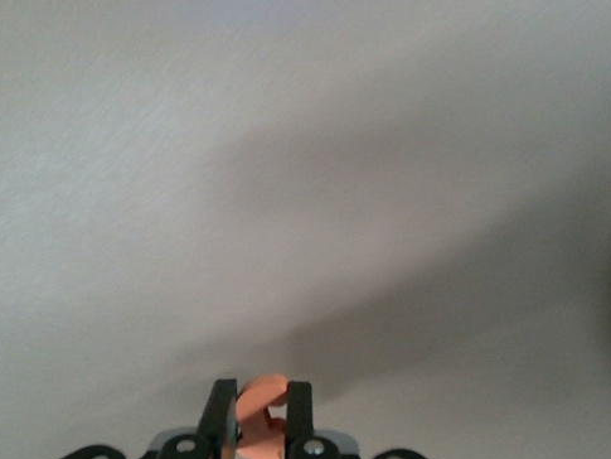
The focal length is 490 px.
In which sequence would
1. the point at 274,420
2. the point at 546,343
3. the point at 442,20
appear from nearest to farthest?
the point at 274,420 → the point at 442,20 → the point at 546,343

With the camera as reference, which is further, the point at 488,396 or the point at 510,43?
the point at 488,396

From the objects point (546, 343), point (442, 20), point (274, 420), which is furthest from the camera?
point (546, 343)

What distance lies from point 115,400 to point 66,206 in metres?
0.08

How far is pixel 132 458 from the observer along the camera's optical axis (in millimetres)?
206

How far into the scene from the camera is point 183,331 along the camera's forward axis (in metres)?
0.20

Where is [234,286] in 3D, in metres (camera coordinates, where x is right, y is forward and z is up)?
(-0.028, 0.192, -0.023)

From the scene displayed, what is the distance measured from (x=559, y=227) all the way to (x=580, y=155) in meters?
0.03

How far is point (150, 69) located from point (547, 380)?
19.8cm

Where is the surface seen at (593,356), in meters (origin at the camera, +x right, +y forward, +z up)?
(0.117, 0.198, -0.051)

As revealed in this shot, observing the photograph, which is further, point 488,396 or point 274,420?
point 488,396

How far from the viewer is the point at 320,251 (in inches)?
7.48

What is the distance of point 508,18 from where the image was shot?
175 millimetres

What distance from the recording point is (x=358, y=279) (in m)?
0.19

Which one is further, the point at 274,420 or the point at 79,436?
the point at 79,436

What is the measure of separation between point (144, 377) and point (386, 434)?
104mm

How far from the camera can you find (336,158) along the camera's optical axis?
18.3cm

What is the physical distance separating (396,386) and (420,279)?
4.7 cm

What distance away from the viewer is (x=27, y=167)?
0.600 feet

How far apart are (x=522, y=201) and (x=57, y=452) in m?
0.22

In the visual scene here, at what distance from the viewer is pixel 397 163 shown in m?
0.18

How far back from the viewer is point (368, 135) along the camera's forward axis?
0.597 ft

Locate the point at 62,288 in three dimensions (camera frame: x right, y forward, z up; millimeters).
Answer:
(-97, 192, -23)
